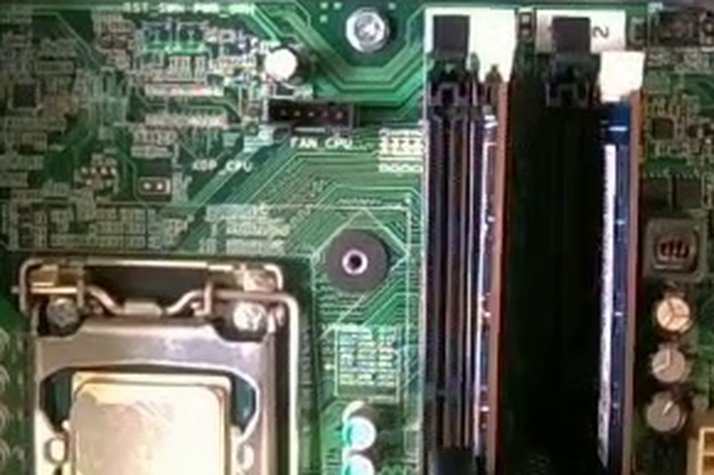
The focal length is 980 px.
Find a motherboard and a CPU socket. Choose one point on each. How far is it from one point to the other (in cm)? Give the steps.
Motherboard: at (43, 303), depth ≈ 18.4 cm
CPU socket: at (161, 360), depth ≈ 18.3 cm
Difference across the image ≈ 2.5 cm
Depth difference = 18.4 - 18.3 = 0.1 cm
Straight-line distance = √(difference across the image² + depth difference²) = √(2.5² + 0.1²) = 2.5 cm
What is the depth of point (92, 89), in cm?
18.5
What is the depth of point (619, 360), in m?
0.151
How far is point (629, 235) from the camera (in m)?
0.151
